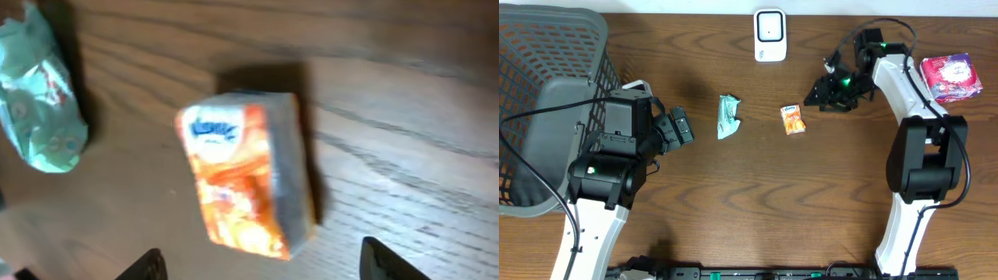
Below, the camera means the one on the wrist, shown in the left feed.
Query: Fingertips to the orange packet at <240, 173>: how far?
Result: 55 millimetres.
